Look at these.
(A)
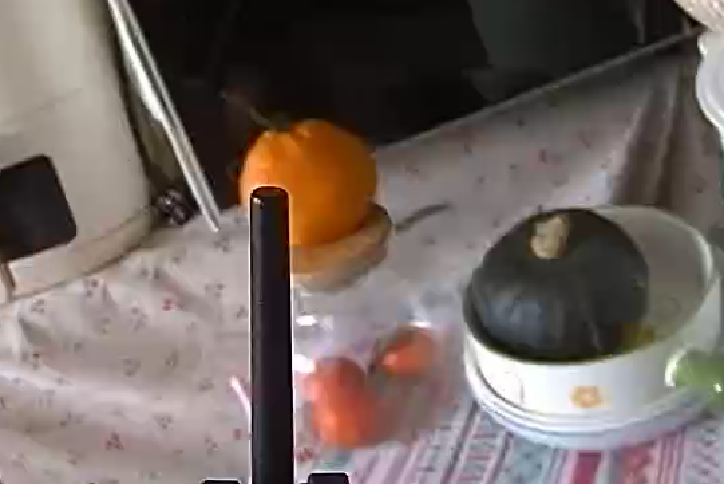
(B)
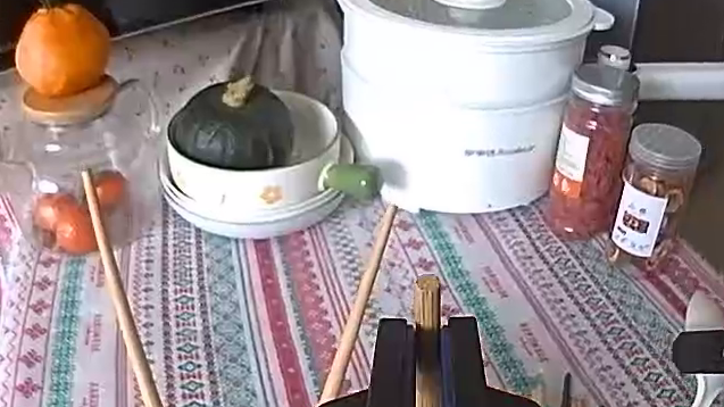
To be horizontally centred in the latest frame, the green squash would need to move right.
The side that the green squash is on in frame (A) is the right.
